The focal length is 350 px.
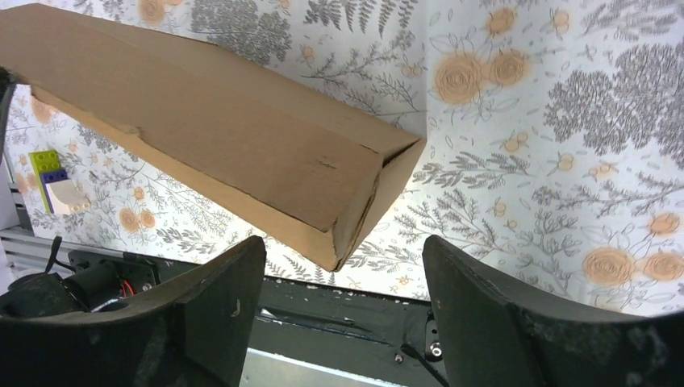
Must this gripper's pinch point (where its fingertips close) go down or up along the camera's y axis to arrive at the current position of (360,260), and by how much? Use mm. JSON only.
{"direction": "down", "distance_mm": 54}

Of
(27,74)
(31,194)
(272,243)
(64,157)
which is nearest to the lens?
(27,74)

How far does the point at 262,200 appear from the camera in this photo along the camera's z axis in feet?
0.497

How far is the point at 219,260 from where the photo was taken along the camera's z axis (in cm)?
11.0

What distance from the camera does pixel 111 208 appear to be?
537 mm

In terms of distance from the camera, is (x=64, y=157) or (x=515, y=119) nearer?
(x=515, y=119)

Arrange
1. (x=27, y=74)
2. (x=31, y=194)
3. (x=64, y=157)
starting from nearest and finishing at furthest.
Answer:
(x=27, y=74), (x=64, y=157), (x=31, y=194)

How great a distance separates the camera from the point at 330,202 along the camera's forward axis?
0.152 metres

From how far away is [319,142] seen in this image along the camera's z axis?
0.577 ft

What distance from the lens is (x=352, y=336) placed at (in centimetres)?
43.8

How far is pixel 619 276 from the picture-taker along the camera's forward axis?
1.033ft

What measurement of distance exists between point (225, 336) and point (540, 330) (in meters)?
0.081

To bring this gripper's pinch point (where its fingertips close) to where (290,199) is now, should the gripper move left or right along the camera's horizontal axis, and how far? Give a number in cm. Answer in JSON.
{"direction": "left", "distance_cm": 2.3}

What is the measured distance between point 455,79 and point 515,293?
0.909ft

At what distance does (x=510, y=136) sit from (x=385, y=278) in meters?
0.200

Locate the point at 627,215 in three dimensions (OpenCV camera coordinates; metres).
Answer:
(0.245, 0.016, 0.300)

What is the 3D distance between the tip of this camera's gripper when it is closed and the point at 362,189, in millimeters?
28

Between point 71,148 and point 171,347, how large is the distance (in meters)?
0.611

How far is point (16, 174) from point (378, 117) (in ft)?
2.166

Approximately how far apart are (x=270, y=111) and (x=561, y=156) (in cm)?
25.9

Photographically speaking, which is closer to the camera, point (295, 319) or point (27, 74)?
point (27, 74)

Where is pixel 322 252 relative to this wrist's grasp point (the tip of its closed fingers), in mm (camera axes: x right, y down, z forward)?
(-10, 8, 14)

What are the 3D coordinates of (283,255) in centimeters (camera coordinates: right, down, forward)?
(-7.9, 7.4, 44.3)

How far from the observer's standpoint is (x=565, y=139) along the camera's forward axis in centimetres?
30.1

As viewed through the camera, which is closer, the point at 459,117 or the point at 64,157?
the point at 459,117

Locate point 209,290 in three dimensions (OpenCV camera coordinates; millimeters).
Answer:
(-35, 24, 89)

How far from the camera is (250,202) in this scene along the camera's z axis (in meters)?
0.159
